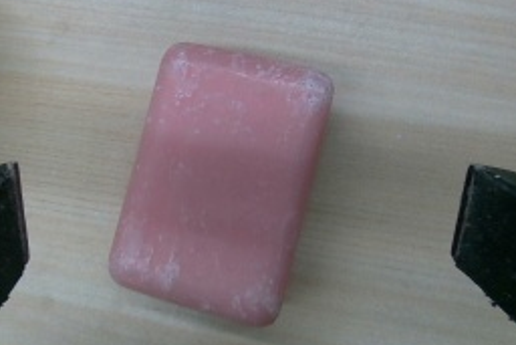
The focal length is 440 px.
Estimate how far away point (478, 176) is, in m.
0.083
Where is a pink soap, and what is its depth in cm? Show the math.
Position in the image: (222, 182)
Edge pixels: (188, 305), (254, 55)
Span in the image = sqrt((254 - 188)^2 + (305 - 55)^2) = 259 px
Actual span ≈ 7.4 cm
Depth = focal length * actual span / span in the image = 440 * 7.4 / 259 = 12.6 cm
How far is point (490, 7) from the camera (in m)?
0.146
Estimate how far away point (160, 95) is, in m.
0.130
